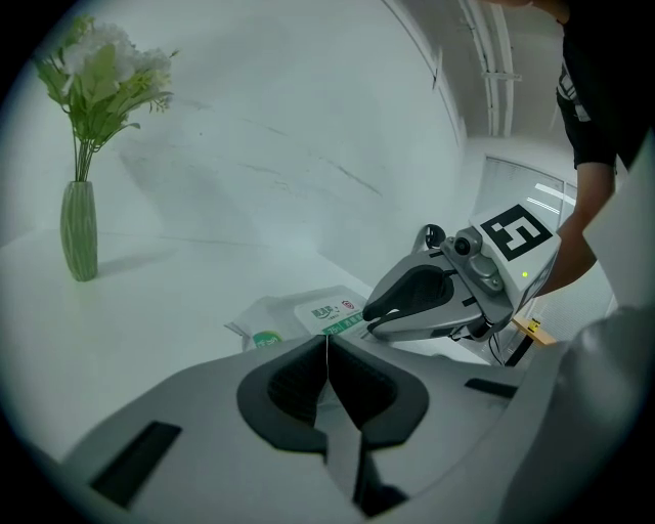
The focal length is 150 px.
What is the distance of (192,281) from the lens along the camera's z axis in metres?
0.198

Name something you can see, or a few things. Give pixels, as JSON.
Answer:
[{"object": "pack", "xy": [308, 313]}, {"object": "vase", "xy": [79, 234]}]

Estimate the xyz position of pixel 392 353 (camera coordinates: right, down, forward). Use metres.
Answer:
(0.033, 0.049, 0.071)

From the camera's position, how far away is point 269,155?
1.208 feet

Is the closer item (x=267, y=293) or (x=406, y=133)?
(x=267, y=293)

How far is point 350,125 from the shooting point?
1.554 ft

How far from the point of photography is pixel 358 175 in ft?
1.967

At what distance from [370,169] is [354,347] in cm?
73.9

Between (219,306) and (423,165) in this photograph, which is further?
(423,165)

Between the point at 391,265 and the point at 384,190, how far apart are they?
2.019 ft

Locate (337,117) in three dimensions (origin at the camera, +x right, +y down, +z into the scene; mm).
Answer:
(28, -511, 431)

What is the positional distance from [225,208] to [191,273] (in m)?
0.218

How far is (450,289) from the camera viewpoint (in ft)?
0.417

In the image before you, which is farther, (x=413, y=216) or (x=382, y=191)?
(x=413, y=216)

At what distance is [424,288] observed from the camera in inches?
6.47

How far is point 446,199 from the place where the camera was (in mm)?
1539

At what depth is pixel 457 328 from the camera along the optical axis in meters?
0.113

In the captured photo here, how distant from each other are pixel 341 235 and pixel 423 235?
1151mm
